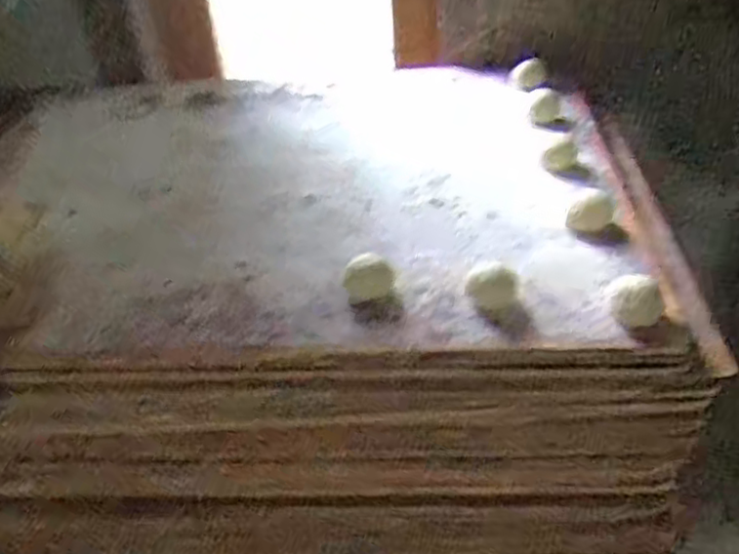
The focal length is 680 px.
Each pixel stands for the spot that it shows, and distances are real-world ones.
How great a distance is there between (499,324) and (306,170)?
9.94 inches

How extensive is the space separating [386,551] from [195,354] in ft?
0.708

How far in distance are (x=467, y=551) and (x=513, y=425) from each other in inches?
5.09

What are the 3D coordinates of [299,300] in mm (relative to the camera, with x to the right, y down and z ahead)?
(-46, 16, 451)

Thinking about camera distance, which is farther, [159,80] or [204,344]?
[159,80]

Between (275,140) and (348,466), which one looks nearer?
(348,466)

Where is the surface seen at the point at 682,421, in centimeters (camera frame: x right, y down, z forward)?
(19.9, 9.2, 43.3)

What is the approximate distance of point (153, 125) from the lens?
0.733 metres

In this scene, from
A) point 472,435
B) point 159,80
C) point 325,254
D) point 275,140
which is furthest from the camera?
point 159,80

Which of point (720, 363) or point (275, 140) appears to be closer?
point (720, 363)

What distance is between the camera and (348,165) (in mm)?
591

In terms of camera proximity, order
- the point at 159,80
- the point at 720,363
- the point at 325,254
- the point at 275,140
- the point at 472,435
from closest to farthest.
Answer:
the point at 720,363
the point at 472,435
the point at 325,254
the point at 275,140
the point at 159,80

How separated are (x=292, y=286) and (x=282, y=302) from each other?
2.0cm

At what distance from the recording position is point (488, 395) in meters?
0.426

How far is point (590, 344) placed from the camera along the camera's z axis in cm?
39.9

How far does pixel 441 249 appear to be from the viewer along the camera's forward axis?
0.484 metres

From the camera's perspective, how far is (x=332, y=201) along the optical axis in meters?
0.548

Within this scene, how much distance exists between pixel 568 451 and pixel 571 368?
0.079m

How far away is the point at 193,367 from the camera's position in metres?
0.430

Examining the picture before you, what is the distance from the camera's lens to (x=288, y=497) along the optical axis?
493 mm

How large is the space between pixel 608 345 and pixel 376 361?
0.448ft

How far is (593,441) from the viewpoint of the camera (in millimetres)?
447

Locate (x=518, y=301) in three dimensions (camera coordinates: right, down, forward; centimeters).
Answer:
(9.3, 1.6, 42.7)
